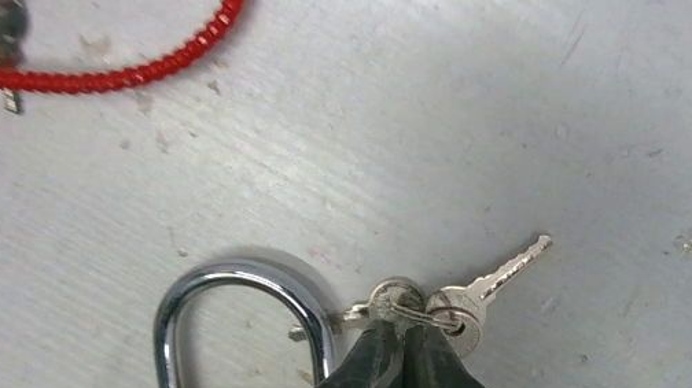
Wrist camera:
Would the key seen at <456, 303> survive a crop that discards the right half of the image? No
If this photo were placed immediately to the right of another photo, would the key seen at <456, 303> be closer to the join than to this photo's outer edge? No
